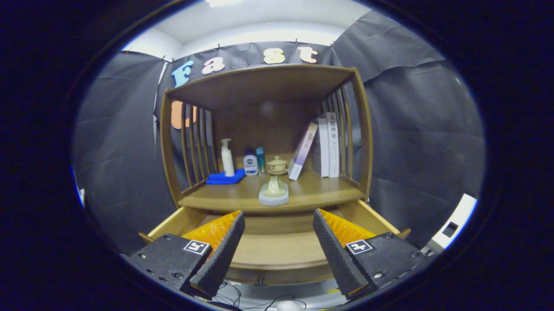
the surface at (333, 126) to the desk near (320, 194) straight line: 280 mm
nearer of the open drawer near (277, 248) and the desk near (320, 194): the open drawer
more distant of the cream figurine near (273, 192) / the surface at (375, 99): the surface at (375, 99)
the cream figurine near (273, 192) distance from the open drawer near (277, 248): 163 mm
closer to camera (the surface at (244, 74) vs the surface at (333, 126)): the surface at (244, 74)
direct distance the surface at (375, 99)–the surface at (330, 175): 725 mm
